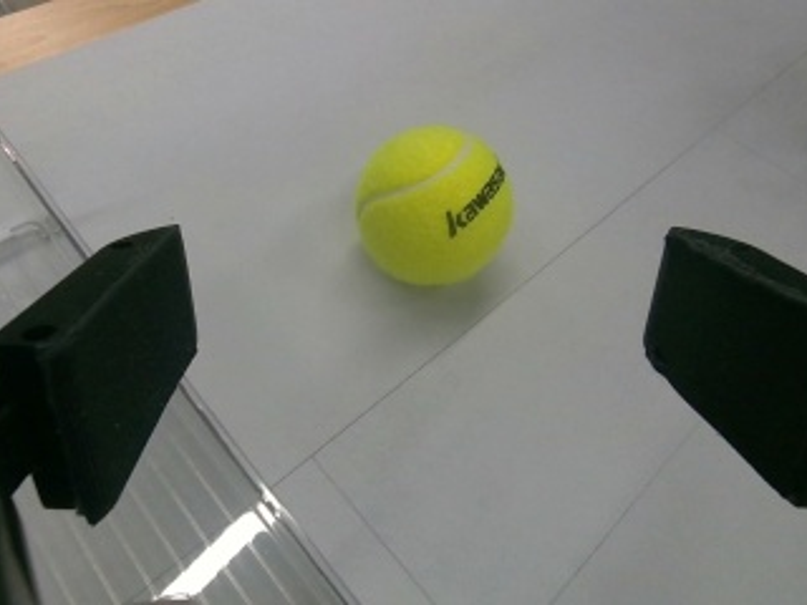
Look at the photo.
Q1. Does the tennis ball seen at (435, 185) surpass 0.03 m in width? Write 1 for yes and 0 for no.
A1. 1

